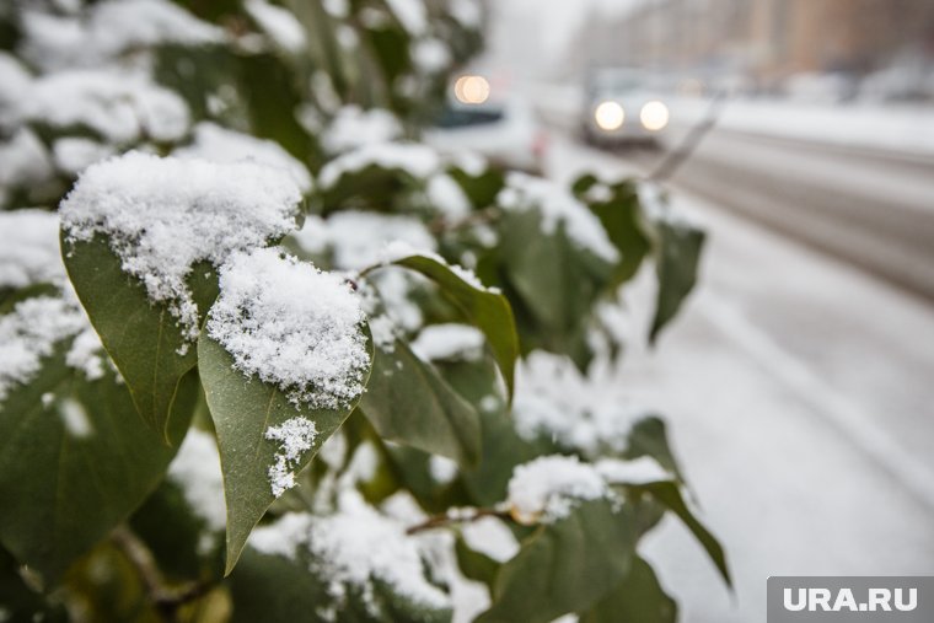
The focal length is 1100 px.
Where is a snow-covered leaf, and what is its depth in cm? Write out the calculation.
Pixel: (277, 376)
Edge pixels: (230, 570), (296, 261)
Apparent size = √((296 − 230)² + (570 − 261)²) = 316 px
Real size ≈ 6.1 cm
Depth = focal length × real size ÷ apparent size = 1100 × 6.1 ÷ 316 = 21.2 cm
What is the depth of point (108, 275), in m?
0.224
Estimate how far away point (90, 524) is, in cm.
27.3
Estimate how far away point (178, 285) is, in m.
0.224
